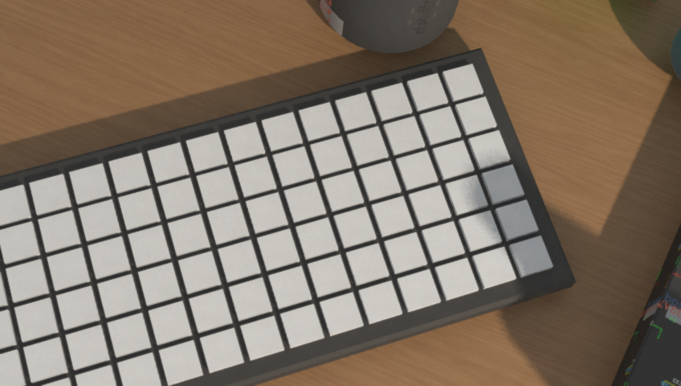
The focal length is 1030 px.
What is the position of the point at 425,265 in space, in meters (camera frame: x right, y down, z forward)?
(0.040, 0.034, 0.489)

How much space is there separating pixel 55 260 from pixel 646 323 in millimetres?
276

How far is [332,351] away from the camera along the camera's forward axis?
47.2 cm

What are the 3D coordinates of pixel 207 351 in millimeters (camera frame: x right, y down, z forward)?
(-60, 72, 466)

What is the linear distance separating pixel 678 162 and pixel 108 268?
0.290m

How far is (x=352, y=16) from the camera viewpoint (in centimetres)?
51.1

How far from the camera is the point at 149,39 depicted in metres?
0.535

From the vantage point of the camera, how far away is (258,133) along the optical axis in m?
0.503

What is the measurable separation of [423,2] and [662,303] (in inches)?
7.05

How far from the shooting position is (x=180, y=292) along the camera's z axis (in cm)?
47.7

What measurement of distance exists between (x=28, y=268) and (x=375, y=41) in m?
0.202

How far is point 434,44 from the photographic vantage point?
54.5 centimetres

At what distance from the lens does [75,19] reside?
0.537 metres

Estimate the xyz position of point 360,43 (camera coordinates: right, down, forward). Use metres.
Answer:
(0.011, -0.077, 0.530)

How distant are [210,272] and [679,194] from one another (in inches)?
9.43

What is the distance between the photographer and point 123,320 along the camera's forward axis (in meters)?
0.468

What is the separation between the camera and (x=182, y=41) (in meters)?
0.536

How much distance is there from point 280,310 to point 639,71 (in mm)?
231
